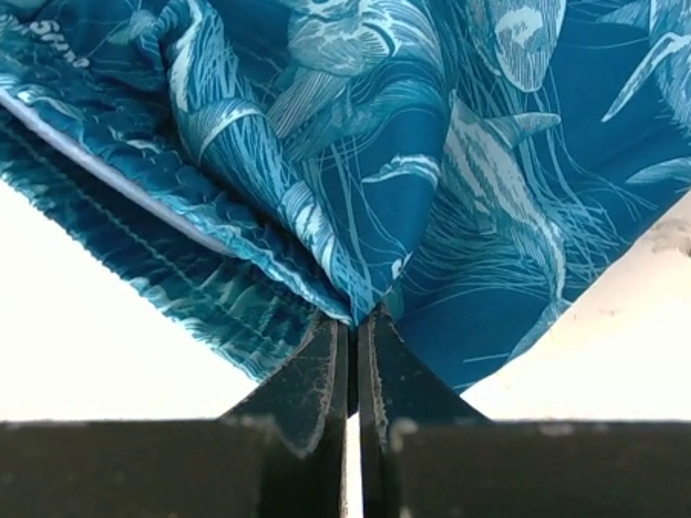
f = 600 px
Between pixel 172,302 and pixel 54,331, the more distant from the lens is pixel 54,331.
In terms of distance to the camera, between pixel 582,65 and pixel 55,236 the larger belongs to pixel 55,236.
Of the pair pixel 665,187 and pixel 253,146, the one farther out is pixel 665,187.
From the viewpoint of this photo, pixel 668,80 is 7.9 inches away.
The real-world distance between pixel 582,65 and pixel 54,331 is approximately 9.9 inches.
